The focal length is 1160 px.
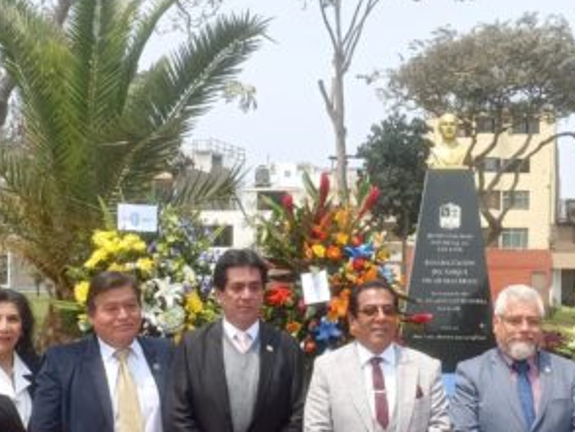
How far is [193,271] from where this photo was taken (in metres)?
7.85

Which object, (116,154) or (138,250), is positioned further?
(116,154)

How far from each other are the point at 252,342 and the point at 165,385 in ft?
1.29

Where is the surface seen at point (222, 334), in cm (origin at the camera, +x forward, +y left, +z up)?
(467, 26, -48)

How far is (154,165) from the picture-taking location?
30.1 ft

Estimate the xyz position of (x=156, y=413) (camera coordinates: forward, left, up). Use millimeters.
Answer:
(4682, 526, -794)

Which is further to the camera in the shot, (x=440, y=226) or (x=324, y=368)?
(x=440, y=226)

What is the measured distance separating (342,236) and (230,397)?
3.65 m

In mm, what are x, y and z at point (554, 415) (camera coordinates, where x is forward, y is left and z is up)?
(4373, -1032, -770)

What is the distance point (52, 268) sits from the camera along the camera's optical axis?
881 centimetres

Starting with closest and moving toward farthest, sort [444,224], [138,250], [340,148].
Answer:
[138,250] < [444,224] < [340,148]

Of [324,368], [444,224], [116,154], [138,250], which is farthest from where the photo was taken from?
[444,224]

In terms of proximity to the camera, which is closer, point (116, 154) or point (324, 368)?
point (324, 368)

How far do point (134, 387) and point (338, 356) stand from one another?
823 millimetres

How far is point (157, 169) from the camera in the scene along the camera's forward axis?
9200 millimetres

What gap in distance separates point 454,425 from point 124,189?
5067mm

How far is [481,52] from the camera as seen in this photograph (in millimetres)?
34723

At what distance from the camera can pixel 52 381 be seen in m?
4.57

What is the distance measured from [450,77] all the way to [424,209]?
79.2ft

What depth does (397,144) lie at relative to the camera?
110 feet

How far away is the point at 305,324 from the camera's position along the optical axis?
792 centimetres

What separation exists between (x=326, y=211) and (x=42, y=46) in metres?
2.61

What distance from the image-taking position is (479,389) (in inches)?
176
